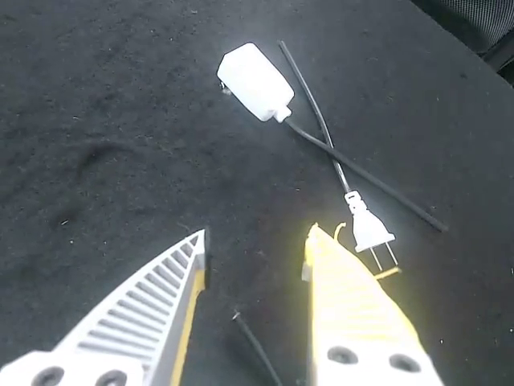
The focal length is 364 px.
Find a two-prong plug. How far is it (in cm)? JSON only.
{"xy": [369, 229], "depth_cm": 24.3}
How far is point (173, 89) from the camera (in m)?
0.26
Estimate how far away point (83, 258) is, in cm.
19.0
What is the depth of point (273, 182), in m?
0.24
